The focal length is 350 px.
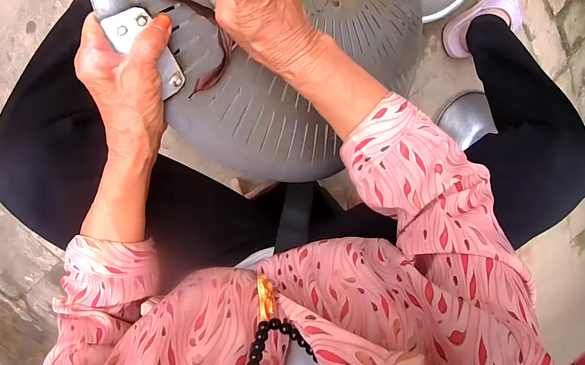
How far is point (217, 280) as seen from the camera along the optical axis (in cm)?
27.9

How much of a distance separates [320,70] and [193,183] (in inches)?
8.84

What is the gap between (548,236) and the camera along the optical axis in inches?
38.29

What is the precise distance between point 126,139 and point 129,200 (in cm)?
5.1

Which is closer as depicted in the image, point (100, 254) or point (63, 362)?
point (63, 362)

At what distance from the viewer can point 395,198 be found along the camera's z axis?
27.4 centimetres

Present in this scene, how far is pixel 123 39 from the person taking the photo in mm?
215

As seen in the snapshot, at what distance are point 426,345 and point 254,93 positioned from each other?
0.791ft

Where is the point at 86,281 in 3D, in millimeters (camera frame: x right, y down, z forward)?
(-169, 88, 253)

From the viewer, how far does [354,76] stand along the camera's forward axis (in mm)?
259

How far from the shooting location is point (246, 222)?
45.4 centimetres

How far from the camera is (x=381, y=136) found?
0.864 ft

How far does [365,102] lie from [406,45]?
0.891 ft

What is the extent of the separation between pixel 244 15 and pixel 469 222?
21.6 cm

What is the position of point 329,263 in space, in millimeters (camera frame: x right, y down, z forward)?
(32, 66, 284)

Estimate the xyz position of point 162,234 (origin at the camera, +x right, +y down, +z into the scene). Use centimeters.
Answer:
(-15.0, 6.3, 39.1)

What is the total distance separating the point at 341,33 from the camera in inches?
14.05

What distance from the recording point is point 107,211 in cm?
24.9

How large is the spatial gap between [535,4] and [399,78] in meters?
0.495
